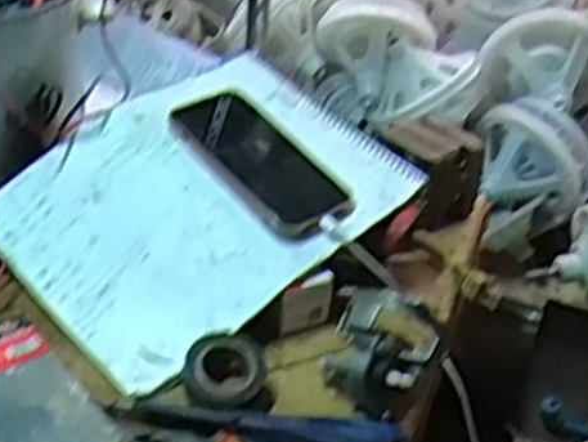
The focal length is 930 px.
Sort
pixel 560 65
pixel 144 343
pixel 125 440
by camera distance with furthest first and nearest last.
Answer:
1. pixel 560 65
2. pixel 144 343
3. pixel 125 440

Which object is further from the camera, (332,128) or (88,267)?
(332,128)

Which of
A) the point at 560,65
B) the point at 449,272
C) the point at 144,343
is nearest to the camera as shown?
the point at 144,343

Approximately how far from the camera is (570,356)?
984 millimetres

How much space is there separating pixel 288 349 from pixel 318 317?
0.043 m

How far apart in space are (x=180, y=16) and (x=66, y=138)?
35.3 centimetres

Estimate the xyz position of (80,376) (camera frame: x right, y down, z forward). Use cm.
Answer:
(-15.1, 11.0, 66.1)

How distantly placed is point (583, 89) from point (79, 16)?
2.013 ft

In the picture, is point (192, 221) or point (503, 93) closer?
point (192, 221)

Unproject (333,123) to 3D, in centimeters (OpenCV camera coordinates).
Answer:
(3.5, -8.7, 82.0)

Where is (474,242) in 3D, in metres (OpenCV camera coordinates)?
(0.170, 0.021, 0.874)

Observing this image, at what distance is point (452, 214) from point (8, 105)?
41.3cm

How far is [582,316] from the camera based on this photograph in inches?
37.44

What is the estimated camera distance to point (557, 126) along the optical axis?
1037 millimetres

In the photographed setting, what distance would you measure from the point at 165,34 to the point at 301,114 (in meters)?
0.281

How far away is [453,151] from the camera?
838mm

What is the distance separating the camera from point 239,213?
2.409 feet

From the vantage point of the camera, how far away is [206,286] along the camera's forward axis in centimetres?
69.3

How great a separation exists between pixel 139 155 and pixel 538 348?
49.5cm

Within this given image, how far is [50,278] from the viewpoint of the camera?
72.1cm

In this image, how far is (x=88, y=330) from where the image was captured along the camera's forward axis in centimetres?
69.5

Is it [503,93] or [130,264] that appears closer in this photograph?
[130,264]

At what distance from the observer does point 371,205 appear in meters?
0.744
